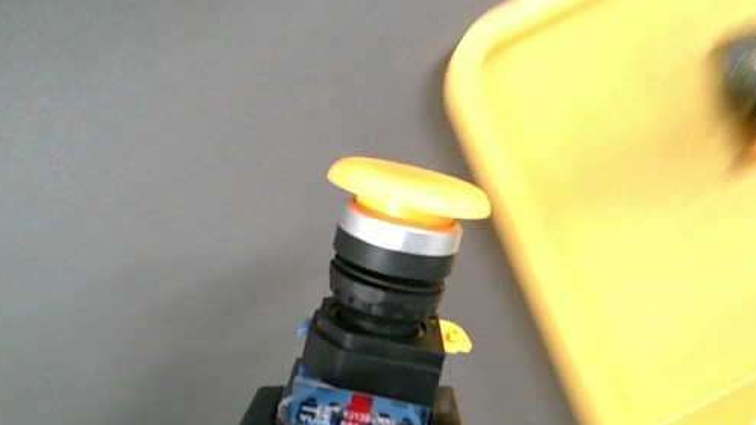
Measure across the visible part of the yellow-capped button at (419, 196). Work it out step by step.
Real span: about 4.0 cm
Edge pixels: (328, 174), (488, 214)
Span in pixels = sqrt((488 - 328)^2 + (214 - 174)^2) = 165 px
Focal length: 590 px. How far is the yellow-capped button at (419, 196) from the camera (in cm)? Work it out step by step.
Depth = focal length * real span / span in pixels = 590 * 4.0 / 165 = 14.3 cm
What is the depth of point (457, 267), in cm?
37.2
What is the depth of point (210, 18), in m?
0.32
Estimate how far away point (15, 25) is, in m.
0.31
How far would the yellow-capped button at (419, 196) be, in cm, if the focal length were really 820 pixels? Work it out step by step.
Depth = focal length * real span / span in pixels = 820 * 4.0 / 165 = 19.9 cm
